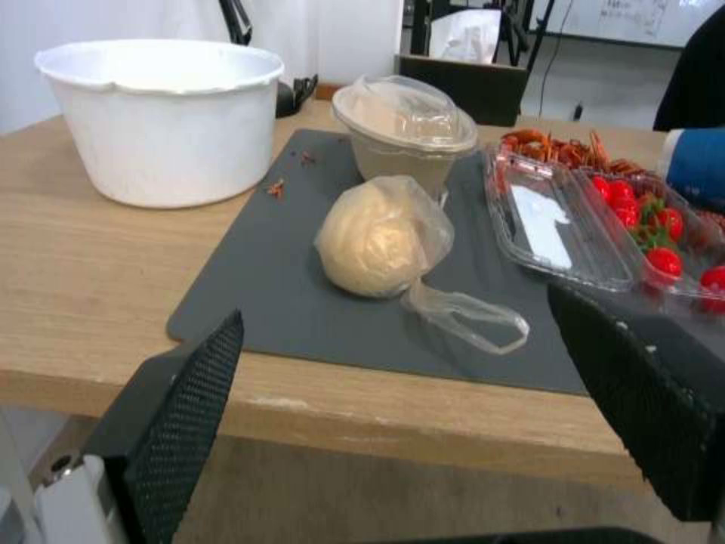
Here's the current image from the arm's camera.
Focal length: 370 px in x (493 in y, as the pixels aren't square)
| the spot at 568,36 depth (from camera) (m) | 2.308 |
| the spot at 328,296 depth (from camera) (m) | 0.278 |
| the spot at 618,81 depth (from camera) (m) | 2.547 |
| the spot at 375,35 depth (from camera) (m) | 0.688 |
| the spot at 628,40 depth (from camera) (m) | 2.297 |
| the spot at 477,163 depth (from camera) (m) | 0.499 |
| measured depth of the spot at 308,375 (m) | 0.224 |
